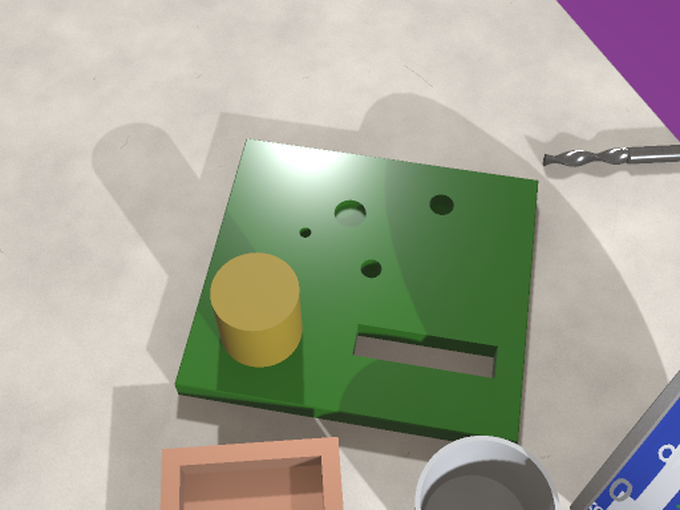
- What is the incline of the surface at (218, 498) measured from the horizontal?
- 0 deg
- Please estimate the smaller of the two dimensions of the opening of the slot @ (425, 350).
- 0.6 in
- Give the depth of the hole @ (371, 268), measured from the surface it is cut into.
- 0.4 in
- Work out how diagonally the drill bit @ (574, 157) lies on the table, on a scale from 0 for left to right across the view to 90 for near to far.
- 4 deg
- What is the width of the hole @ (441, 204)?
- 0.5 in
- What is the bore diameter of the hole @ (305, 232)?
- 0.2 in
